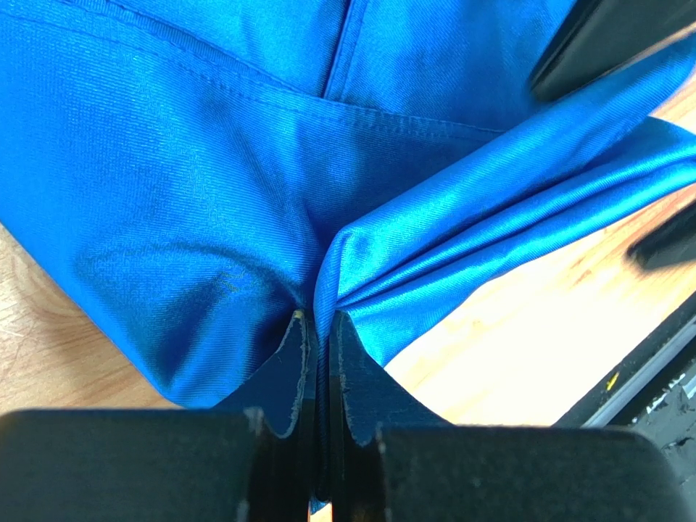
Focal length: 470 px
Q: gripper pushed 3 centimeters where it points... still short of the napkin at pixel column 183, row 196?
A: no
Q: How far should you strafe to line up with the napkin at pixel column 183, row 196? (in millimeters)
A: 39 millimeters to the left
